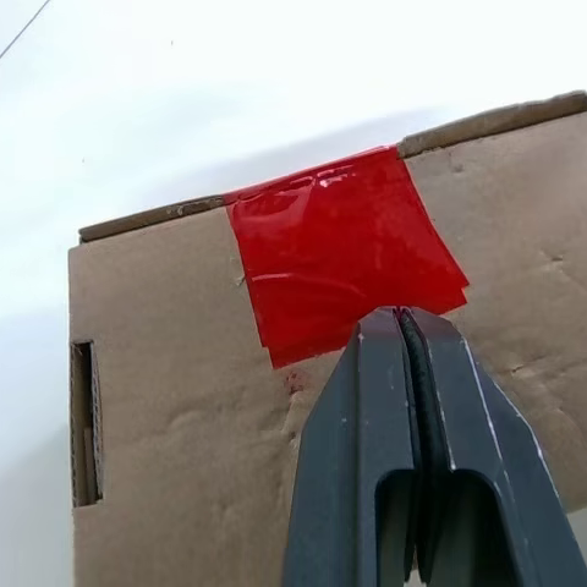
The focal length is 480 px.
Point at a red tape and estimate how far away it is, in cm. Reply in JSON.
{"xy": [336, 245], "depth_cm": 11.8}
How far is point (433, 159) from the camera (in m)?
0.13
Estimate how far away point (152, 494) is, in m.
0.09
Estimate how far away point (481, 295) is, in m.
0.11
